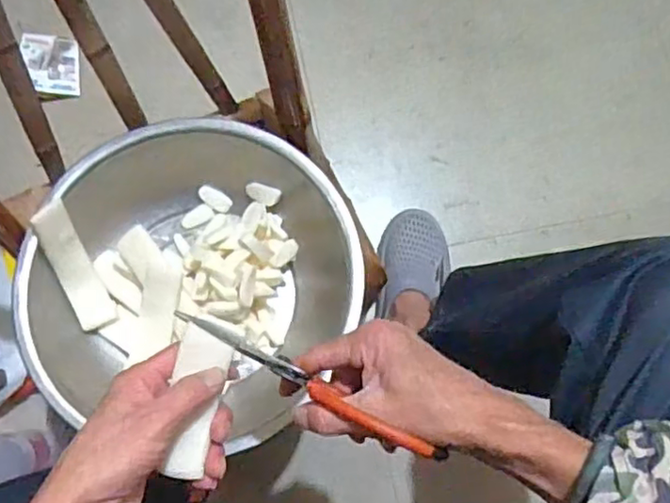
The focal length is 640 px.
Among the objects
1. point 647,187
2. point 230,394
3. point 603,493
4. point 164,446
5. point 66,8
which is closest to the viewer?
point 603,493

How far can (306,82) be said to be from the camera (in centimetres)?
102.5

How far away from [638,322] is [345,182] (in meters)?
0.596

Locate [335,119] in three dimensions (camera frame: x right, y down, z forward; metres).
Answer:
(0.000, -0.207, 1.017)

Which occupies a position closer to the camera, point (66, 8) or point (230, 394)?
point (66, 8)

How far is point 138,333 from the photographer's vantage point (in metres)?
0.675

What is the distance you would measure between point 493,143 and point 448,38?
0.663 feet

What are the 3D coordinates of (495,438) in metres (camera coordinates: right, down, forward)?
(0.097, 0.113, 0.392)

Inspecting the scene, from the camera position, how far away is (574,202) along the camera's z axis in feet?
3.383

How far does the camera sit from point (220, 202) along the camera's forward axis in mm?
737

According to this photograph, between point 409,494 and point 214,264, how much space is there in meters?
0.474

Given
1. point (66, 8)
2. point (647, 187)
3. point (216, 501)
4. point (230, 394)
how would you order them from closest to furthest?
point (66, 8)
point (230, 394)
point (216, 501)
point (647, 187)

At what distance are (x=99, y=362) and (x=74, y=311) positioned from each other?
0.195 feet

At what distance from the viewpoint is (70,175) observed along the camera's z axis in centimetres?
65.8

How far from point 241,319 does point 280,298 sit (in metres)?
0.056

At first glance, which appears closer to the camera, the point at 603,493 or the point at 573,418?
the point at 603,493

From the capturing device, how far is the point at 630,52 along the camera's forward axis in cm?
109.0

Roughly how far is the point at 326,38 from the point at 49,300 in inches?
25.07

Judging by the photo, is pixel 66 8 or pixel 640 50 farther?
pixel 640 50

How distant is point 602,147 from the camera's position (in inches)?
40.94

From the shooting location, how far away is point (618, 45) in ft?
3.594

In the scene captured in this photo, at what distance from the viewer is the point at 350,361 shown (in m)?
0.443

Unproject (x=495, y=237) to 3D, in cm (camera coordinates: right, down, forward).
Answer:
(25.0, -2.1, 101.9)
